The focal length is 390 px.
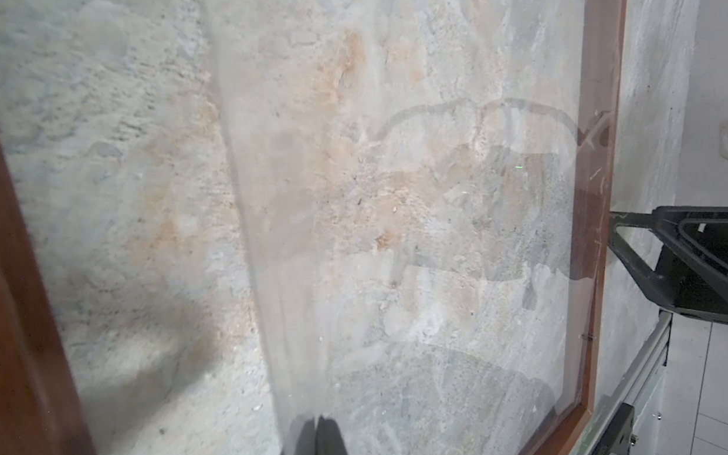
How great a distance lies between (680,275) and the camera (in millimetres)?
336

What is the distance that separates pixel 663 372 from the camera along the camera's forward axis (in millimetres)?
659

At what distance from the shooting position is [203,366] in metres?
0.103

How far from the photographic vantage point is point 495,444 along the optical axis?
26.3 centimetres

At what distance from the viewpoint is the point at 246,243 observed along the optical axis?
10.6 centimetres

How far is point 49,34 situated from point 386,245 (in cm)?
11.8

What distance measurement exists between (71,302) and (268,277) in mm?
51

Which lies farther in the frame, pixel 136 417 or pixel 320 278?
pixel 320 278

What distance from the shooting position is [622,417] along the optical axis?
1.518 feet

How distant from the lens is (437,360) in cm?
19.5

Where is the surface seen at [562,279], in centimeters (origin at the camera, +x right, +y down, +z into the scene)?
(13.6, 3.3, 30.2)

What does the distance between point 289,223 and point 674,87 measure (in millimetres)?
524

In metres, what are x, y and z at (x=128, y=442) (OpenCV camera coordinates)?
(-0.057, 0.049, 0.090)

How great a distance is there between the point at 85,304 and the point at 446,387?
0.171 m

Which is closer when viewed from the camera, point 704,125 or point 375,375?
point 375,375

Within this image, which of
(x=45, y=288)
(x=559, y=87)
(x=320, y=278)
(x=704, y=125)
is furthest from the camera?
(x=704, y=125)

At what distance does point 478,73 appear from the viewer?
7.13 inches

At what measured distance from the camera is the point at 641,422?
59.1cm

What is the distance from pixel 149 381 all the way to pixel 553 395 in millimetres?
318

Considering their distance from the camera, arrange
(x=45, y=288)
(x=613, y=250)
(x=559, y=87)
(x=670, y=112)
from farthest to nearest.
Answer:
(x=670, y=112) → (x=613, y=250) → (x=559, y=87) → (x=45, y=288)

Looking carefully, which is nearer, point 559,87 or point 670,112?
point 559,87

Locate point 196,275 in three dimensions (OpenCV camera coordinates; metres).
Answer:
(-0.044, 0.012, 0.097)

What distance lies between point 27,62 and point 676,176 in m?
0.665
